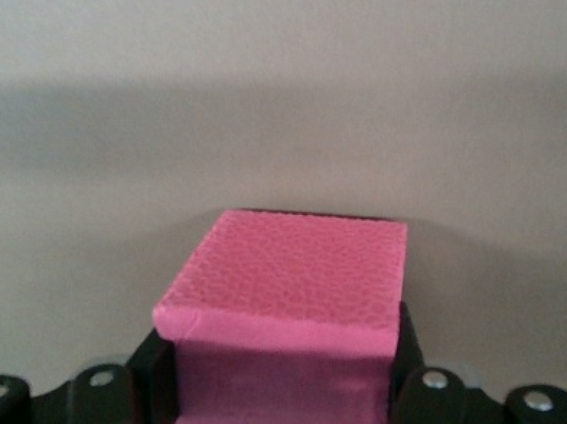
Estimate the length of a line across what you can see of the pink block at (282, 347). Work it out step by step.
Physical size ≈ 5.1 cm
Edges: (173, 340), (393, 355)
Apparent size = √((393 − 173)² + (355 − 340)²) = 221 px
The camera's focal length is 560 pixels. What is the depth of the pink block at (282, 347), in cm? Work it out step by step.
Distance = focal length × physical size ÷ apparent size = 560 × 5.1 ÷ 221 = 12.9 cm
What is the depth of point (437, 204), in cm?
17.8
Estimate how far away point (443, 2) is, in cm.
16.2
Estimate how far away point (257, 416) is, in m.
0.13
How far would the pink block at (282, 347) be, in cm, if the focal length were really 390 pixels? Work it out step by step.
Distance = focal length × physical size ÷ apparent size = 390 × 5.1 ÷ 221 = 9.0 cm
